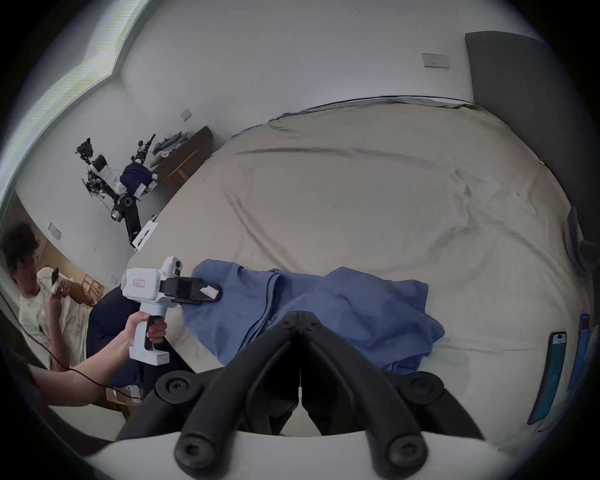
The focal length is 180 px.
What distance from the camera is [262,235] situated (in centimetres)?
40.5

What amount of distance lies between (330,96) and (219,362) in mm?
1465

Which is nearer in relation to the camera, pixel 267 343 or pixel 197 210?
pixel 267 343

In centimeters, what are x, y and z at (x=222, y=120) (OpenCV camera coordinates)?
(-74.9, -115.1, 135.4)

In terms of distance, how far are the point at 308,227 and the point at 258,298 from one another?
17.3 centimetres

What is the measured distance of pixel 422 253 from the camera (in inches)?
9.50

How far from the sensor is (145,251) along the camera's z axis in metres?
0.698

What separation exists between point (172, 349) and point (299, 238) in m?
0.411

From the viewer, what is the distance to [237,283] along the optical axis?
11.93 inches

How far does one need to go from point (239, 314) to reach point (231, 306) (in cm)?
2.5

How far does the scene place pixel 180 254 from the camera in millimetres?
512

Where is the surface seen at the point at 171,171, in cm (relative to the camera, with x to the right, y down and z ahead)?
(-117.0, -62.9, 126.7)

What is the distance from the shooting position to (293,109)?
1135 mm

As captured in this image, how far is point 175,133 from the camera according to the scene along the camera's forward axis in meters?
1.565

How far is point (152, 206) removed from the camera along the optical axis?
1623 mm

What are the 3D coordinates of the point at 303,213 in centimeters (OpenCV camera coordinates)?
(0.8, -6.0, 39.6)

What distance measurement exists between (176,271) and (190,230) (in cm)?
31.2

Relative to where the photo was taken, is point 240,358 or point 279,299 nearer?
point 240,358

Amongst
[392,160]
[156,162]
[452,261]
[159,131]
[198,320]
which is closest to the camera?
[452,261]

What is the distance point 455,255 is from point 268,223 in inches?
15.38

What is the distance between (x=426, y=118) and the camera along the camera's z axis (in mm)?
494

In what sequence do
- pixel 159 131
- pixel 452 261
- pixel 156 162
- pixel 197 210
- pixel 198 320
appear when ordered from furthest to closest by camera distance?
1. pixel 159 131
2. pixel 156 162
3. pixel 197 210
4. pixel 198 320
5. pixel 452 261

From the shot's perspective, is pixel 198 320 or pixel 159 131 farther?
pixel 159 131
